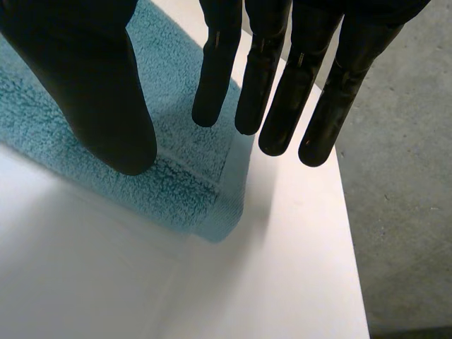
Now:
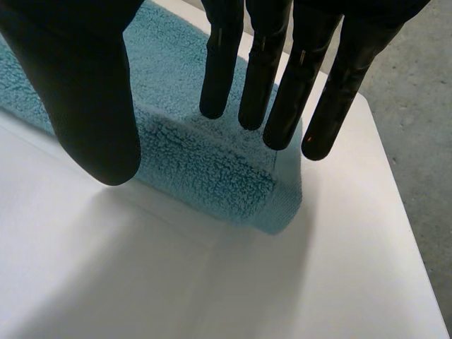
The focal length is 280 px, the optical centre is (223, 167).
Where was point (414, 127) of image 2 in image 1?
[363, 126]
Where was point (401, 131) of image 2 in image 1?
[352, 128]
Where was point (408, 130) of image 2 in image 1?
[358, 128]
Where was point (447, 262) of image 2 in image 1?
[372, 245]
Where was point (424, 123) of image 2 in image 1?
[372, 124]
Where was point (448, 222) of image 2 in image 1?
[379, 212]
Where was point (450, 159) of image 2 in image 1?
[388, 158]
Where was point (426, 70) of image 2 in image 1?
[380, 75]
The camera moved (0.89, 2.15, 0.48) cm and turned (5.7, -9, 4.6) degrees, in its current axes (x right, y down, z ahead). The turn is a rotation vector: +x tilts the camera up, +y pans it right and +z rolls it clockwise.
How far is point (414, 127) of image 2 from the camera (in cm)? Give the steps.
In image 1: (363, 126)
Lens distortion: small
Without the rotation = (363, 126) rotated by (-5.7, 9, -4.6) degrees = (418, 138)
Parallax in y = 138 − 127 = 11 px
Pixels from centre = 138 − 167 = -29 px
Depth = (focal length × move down − pixels from centre × move ahead) / parallax = (280 × 2.15 − (-29) × 0.48) / 11 = (602 − (-13.92)) / 11 = 615.92 / 11 = 56.0 cm
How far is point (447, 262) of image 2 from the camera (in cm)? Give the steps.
In image 1: (372, 245)
Lens distortion: small
Without the rotation = (372, 245) rotated by (-5.7, 9, -4.6) degrees = (449, 270)
Parallax in y = 270 − 262 = 8 px, too small to triangulate
Depth by eye ≈ 67.1 cm
